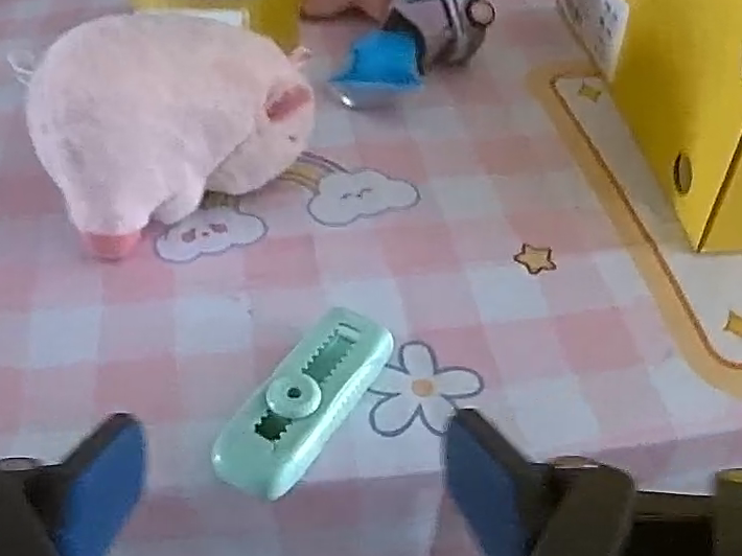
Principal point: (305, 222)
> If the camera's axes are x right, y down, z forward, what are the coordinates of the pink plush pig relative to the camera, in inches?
(-1.8, -1.5, 10.6)
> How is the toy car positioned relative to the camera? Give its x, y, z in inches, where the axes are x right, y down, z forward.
(2.6, -4.6, 14.3)
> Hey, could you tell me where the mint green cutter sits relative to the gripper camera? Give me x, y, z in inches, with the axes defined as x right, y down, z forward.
(0.0, 1.8, 8.8)
